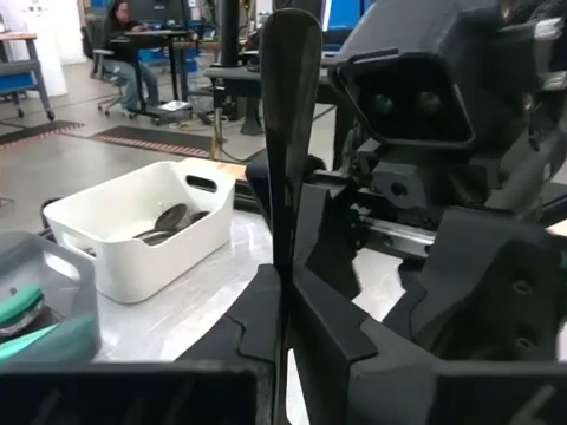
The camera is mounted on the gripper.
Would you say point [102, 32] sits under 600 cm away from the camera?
Yes

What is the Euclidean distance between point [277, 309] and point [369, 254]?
Approx. 42.3 cm

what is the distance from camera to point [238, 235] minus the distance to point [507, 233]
Approx. 39.5 cm

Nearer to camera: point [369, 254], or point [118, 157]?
Point [369, 254]

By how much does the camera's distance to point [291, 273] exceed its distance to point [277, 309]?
Approx. 2.3 cm

